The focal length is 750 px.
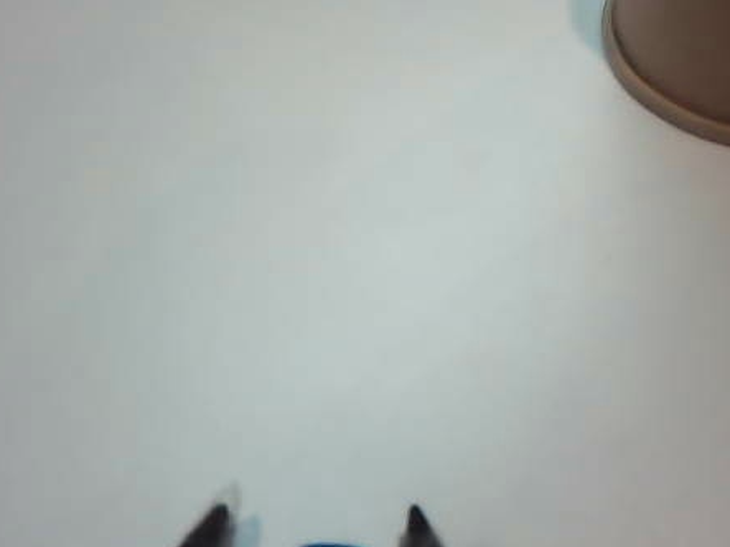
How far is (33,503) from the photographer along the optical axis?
13.0 cm

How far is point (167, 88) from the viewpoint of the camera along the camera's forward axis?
0.181 meters

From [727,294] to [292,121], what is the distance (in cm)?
9.5

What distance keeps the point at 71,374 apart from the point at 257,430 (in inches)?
1.56

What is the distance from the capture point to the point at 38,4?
0.211 meters

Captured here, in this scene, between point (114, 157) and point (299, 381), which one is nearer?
point (299, 381)

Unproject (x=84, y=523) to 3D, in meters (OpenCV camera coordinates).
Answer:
(-0.046, 0.041, 0.126)

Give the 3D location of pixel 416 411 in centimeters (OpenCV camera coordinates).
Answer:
(0.8, 2.3, 12.5)

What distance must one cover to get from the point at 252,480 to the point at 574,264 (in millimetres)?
66

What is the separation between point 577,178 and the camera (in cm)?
14.3

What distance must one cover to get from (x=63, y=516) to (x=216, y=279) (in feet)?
0.158

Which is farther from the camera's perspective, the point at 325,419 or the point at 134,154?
the point at 134,154

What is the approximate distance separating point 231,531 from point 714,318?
8.5cm

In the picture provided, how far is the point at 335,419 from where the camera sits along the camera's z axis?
4.99 inches

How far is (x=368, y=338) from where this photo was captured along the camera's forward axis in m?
0.134

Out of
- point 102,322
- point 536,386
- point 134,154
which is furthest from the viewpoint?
point 134,154

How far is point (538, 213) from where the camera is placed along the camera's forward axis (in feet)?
0.461

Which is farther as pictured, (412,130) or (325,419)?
(412,130)

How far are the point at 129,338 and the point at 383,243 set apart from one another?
0.051 m

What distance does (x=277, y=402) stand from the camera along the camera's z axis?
0.131 m

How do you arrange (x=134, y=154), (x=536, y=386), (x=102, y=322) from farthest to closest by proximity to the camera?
(x=134, y=154)
(x=102, y=322)
(x=536, y=386)

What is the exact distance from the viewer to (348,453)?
12.3 cm

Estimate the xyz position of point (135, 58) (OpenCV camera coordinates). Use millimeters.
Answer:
(-58, -55, 189)
